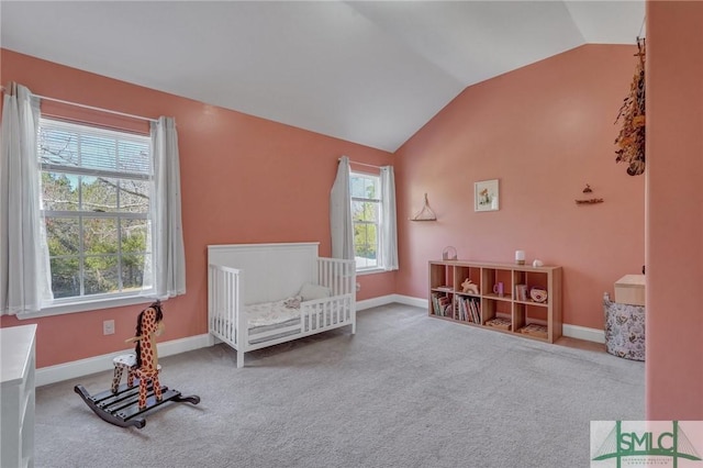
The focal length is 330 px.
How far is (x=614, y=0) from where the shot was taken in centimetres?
246

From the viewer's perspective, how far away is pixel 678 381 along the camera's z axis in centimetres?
95

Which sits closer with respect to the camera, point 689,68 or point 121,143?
point 689,68

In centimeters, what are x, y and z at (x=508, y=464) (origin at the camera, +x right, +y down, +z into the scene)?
(77, 113, 164)

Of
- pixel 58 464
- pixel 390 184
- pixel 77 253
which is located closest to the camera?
pixel 58 464

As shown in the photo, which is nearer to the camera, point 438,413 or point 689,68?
point 689,68

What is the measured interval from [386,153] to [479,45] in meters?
2.05

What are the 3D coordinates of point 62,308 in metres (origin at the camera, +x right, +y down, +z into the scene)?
(-2.22, 0.57, 2.55)

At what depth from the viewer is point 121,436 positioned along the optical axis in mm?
1869

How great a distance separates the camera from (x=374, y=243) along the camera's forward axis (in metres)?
5.16

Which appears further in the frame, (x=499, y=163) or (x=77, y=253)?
(x=499, y=163)

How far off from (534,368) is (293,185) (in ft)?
10.2

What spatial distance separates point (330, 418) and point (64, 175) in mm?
2751

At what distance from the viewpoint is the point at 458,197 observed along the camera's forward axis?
449cm

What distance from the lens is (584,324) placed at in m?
3.47

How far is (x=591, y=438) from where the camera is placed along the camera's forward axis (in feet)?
6.01

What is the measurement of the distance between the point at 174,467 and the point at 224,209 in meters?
2.35

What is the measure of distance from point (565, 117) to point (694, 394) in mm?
3421

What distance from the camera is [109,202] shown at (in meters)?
2.86

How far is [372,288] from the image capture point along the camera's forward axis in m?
4.96

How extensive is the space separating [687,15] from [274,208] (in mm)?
3487

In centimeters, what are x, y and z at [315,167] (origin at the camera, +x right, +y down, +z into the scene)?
(-46, -86, 429)

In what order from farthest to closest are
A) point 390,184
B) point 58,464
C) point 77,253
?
point 390,184 > point 77,253 > point 58,464
